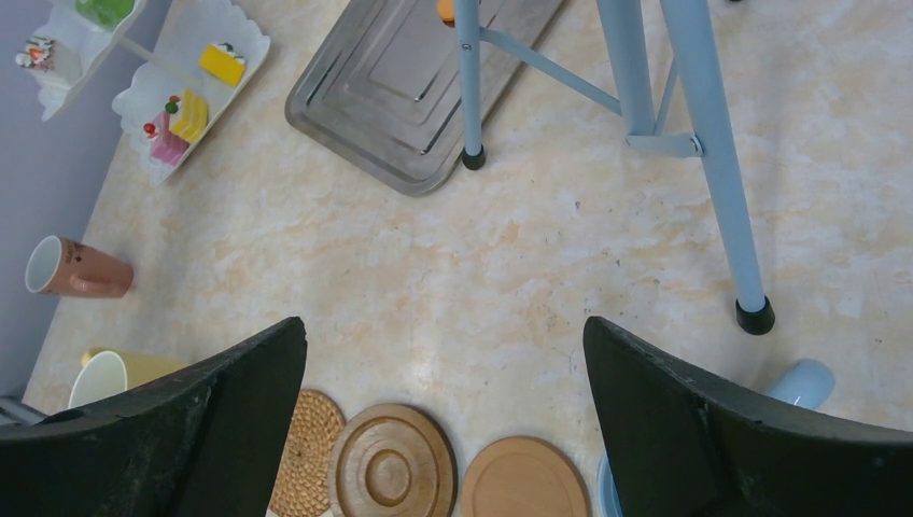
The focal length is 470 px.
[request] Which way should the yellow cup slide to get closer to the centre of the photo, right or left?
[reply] right
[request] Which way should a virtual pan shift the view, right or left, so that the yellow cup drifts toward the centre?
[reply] left
